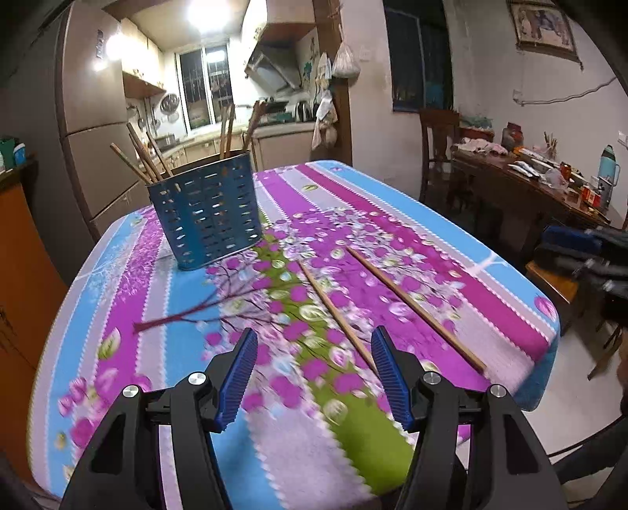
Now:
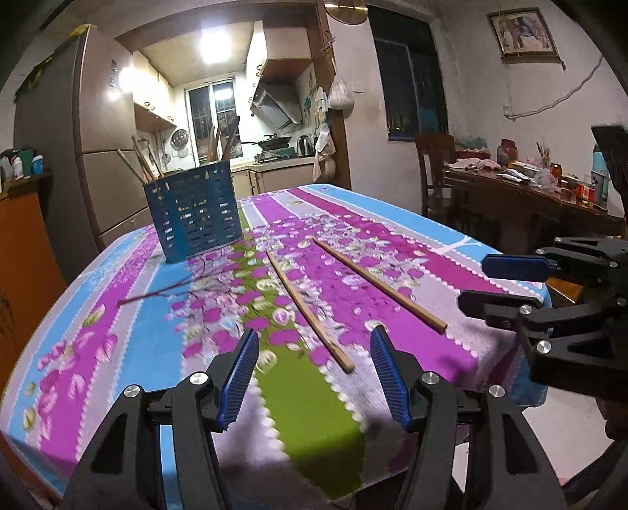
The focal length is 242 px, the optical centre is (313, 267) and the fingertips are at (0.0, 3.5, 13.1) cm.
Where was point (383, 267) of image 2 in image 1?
[425, 292]
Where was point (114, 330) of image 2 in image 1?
[142, 370]
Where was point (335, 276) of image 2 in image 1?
[381, 303]
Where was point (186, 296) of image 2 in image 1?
[220, 325]
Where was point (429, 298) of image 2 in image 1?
[469, 334]
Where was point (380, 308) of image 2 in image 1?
[430, 346]
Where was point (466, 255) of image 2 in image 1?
[495, 278]
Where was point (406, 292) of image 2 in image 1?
[450, 327]
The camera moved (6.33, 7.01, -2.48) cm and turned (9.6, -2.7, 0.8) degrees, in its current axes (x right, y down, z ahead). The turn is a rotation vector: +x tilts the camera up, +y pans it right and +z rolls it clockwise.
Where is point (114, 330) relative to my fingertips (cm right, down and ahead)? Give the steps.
Match in image 1: (142, 370)
Lens distortion: too large to triangulate
Estimated depth ≈ 20.9 cm
Right of the camera ≈ -23.8 cm
Down from the camera ≈ 7.6 cm
Offset = (right, down, depth) − fingertips = (-23.8, 7.6, 20.9) − (0.0, 3.5, 13.1) = (-23.8, 4.1, 7.8) cm
Is that point where the fingertips would close? no
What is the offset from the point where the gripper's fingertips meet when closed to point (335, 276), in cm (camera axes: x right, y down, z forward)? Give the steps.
Match in image 1: (381, 303)
Lens distortion: small
Without the rotation = (381, 303) rotated by (-9.6, 2.7, -0.8) degrees = (397, 346)
Shift in y = 346 − 276 = 70 px
Pixels from centre = 346 − 267 = 79 px
Depth = (focal length × move down − pixels from centre × move ahead) ÷ shift = (242 × 7.01 − 79 × (-2.48)) ÷ 70 = (1696.42 − (-195.92)) ÷ 70 = 1892.34 ÷ 70 = 27.0 cm
Right of the camera = (x − centre x) × depth ÷ focal length = (335 − 313) × 27.0 ÷ 242 = 2.5 cm
Down from the camera = (y − centre y) × depth ÷ focal length = (276 − 267) × 27.0 ÷ 242 = 1.0 cm
Offset = (right, down, depth) − fingertips = (2.5, 1.0, 27.0) − (0.0, 3.5, 13.1) = (2.5, -2.5, 13.9) cm
Is that point where the fingertips would close? no
